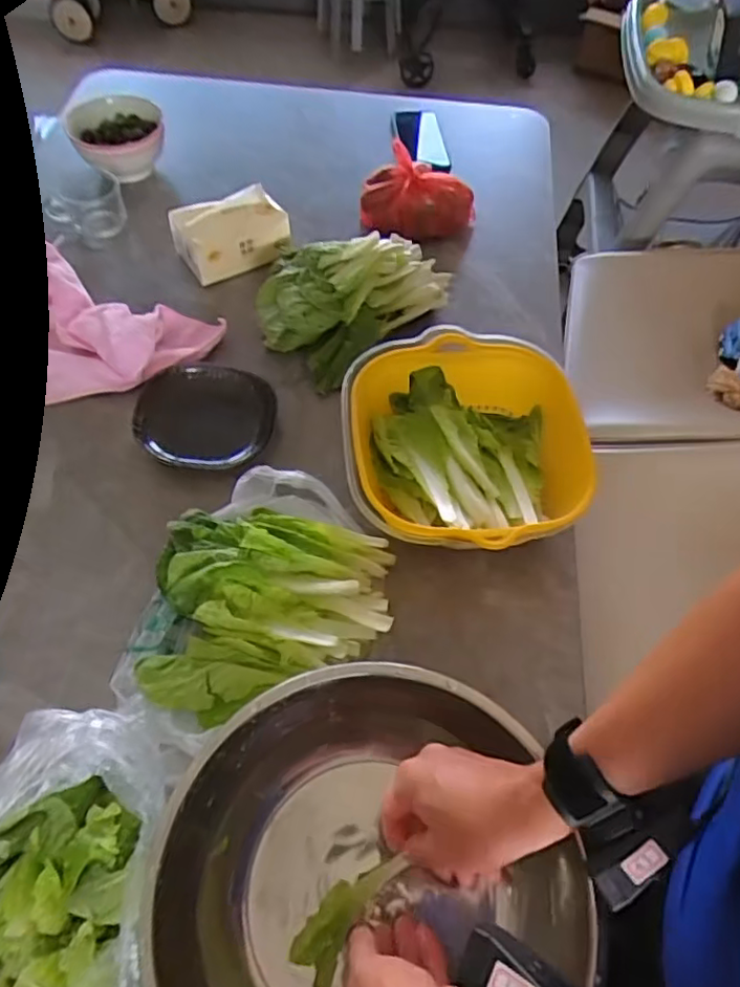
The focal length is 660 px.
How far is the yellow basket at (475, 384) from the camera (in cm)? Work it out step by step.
Edges: (343, 441), (591, 442)
Real size ≈ 25.0 cm
Apparent size = sqrt((591 - 343)^2 + (442 - 441)^2) = 248 px
Distance from the camera = focal length * real size / apparent size = 660 * 25.0 / 248 = 66.5 cm
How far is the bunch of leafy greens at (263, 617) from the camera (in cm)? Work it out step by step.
Edges: (157, 564), (392, 564)
Real size ≈ 21.2 cm
Apparent size = 392 - 157 = 235 px
Distance from the camera = focal length * real size / apparent size = 660 * 21.2 / 235 = 59.5 cm
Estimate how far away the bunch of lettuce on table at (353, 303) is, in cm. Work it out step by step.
Edges: (269, 350), (409, 240)
Real size ≈ 21.4 cm
Apparent size = sqrt((409 - 269)^2 + (350 - 240)^2) = 178 px
Distance from the camera = focal length * real size / apparent size = 660 * 21.4 / 178 = 79.3 cm
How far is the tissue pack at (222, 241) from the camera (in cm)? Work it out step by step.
Edges: (176, 252), (289, 218)
Real size ≈ 15.0 cm
Apparent size = sqrt((289 - 176)^2 + (252 - 218)^2) = 118 px
Distance from the camera = focal length * real size / apparent size = 660 * 15.0 / 118 = 83.9 cm
